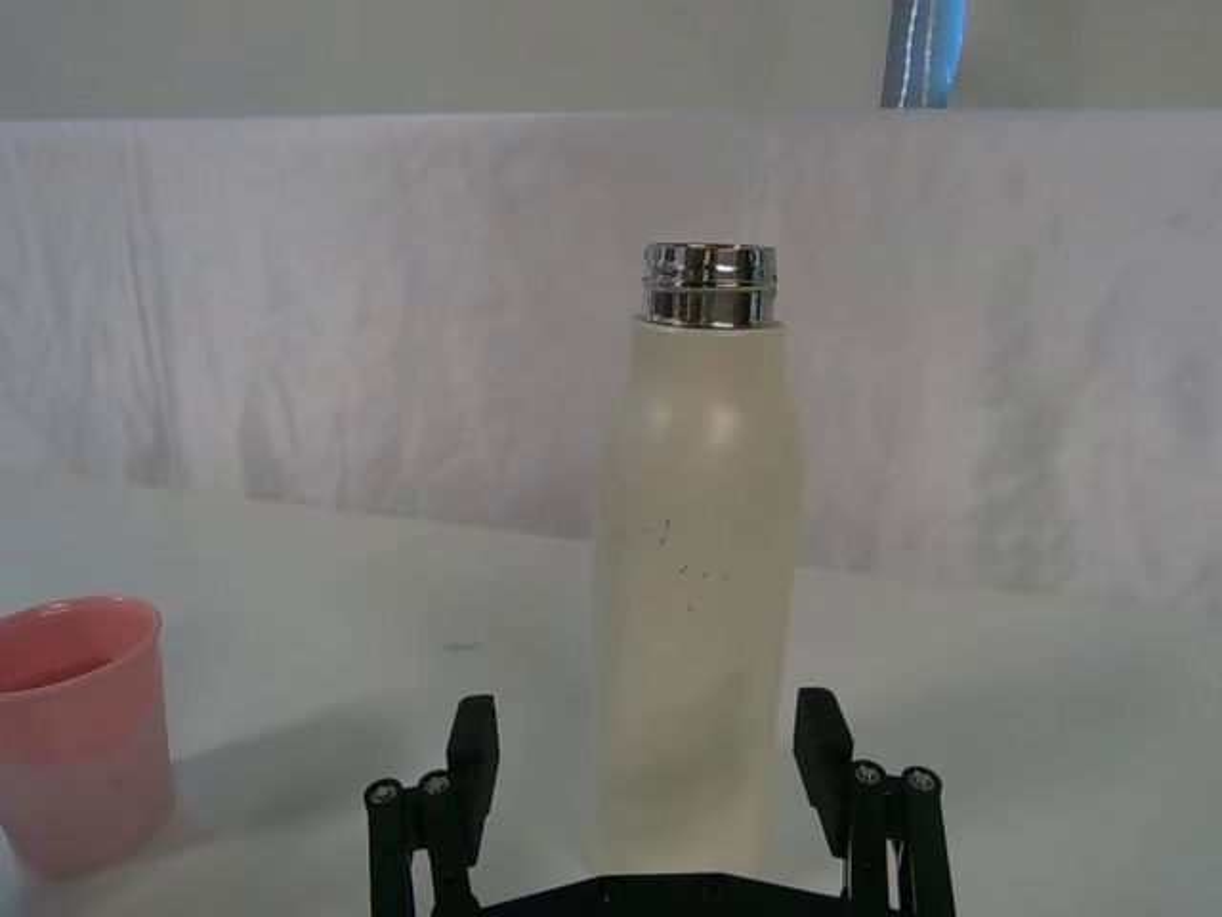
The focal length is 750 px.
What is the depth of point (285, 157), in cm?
61.2
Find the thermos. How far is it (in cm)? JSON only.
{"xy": [701, 595], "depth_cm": 23.5}
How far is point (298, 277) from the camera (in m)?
0.64
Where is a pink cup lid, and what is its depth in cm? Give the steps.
Pixel: (77, 726)
Endpoints: (87, 597), (87, 872)
Span in the image = 872 - 597 = 275 px
Actual span ≈ 10.1 cm
Distance from the camera = focal length · actual span / span in the image = 750 · 10.1 / 275 = 27.5 cm
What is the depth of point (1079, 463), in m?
0.53
